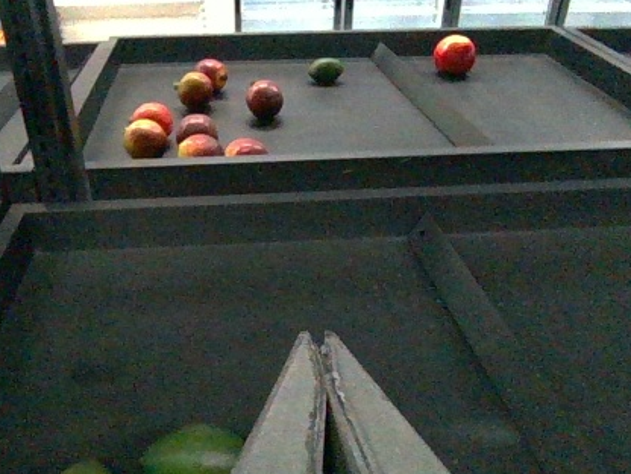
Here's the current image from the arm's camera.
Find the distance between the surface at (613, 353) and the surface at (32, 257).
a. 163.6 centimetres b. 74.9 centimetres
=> b. 74.9 centimetres
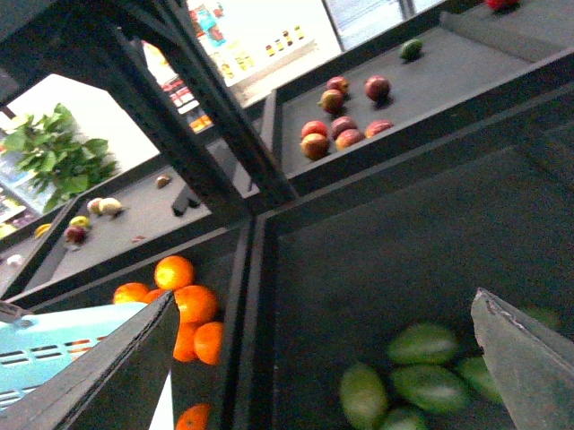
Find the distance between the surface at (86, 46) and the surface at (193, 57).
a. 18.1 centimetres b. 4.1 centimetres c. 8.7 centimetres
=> a. 18.1 centimetres
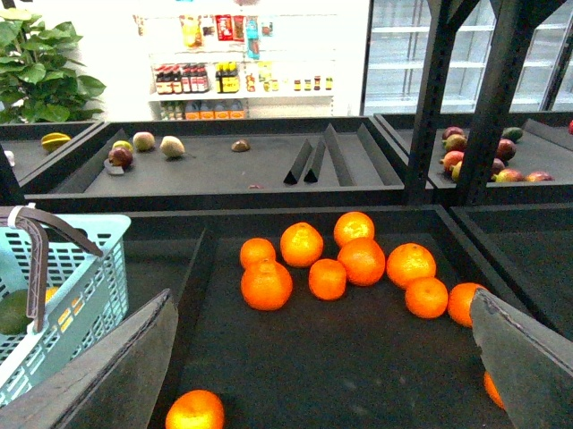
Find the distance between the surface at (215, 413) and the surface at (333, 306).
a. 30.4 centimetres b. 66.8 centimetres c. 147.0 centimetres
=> a. 30.4 centimetres
